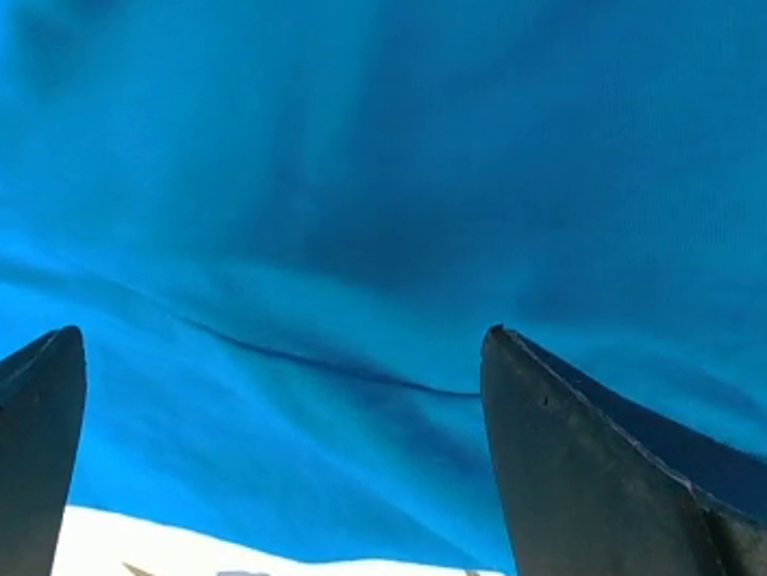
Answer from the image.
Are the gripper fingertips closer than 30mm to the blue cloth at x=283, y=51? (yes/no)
no
